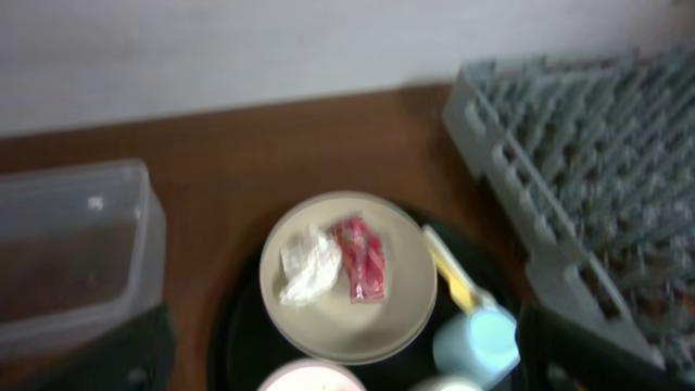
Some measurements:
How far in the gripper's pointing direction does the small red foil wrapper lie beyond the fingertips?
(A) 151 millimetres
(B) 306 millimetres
(B)
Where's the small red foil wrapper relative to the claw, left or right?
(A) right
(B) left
(A)
